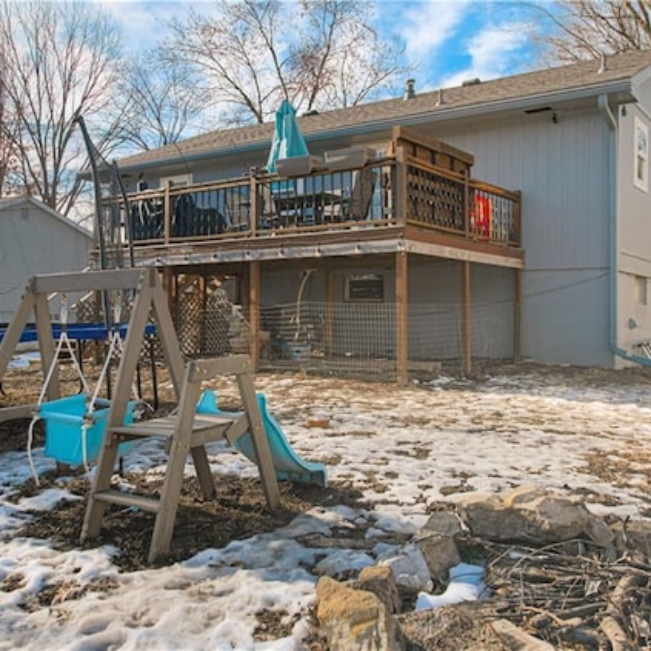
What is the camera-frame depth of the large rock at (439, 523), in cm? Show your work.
Opposite edges: (418, 529), (464, 528)
True size across the line of sight ≈ 22.4 cm
Apparent size = √((464 - 418)² + (529 - 528)²) = 46 px
Focal length ≈ 640 px
Depth = focal length · true size / apparent size = 640 · 22.4 / 46 = 311.7 cm
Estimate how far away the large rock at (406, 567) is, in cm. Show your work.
Opposite edges: (400, 548), (428, 591)
True size across the line of sight ≈ 22.0 cm
Apparent size = √((428 - 400)² + (591 - 548)²) = 51 px
Depth = focal length · true size / apparent size = 640 · 22.0 / 51 = 276.1 cm
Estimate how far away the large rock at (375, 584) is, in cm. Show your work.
Opposite edges: (358, 574), (402, 604)
True size across the line of sight ≈ 20.7 cm
Apparent size = √((402 - 358)² + (604 - 574)²) = 53 px
Depth = focal length · true size / apparent size = 640 · 20.7 / 53 = 250.0 cm
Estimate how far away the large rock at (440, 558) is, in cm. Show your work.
Opposite edges: (424, 536), (444, 580)
True size across the line of sight ≈ 21.6 cm
Apparent size = √((444 - 424)² + (580 - 536)²) = 48 px
Depth = focal length · true size / apparent size = 640 · 21.6 / 48 = 288.0 cm
